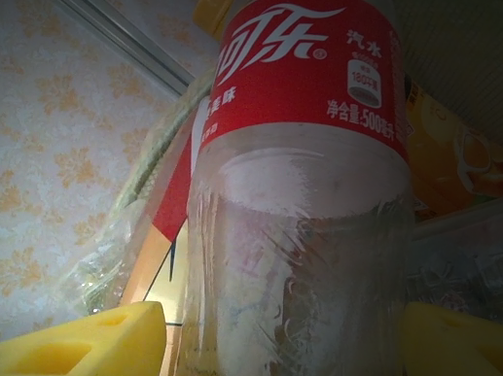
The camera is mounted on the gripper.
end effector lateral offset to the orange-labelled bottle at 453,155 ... 3.4 inches to the right.
